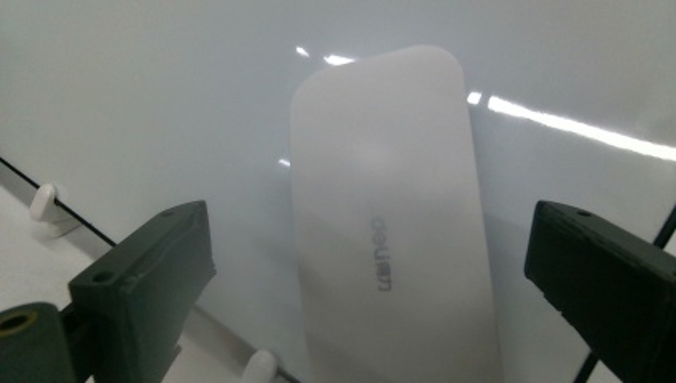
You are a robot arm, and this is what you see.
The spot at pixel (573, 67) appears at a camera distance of 12cm.
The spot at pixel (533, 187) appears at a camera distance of 12cm.
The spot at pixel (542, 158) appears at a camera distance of 12cm.
